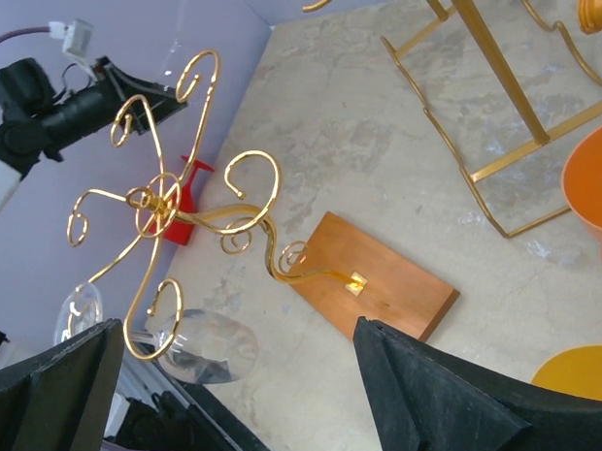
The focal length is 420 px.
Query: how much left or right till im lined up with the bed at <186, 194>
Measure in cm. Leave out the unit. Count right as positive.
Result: not in the image
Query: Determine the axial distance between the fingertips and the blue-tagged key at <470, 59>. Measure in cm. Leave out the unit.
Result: not in frame
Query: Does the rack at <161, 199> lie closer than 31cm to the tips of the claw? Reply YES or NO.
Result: YES
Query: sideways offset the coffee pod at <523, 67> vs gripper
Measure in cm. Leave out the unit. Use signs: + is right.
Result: no coffee pod visible
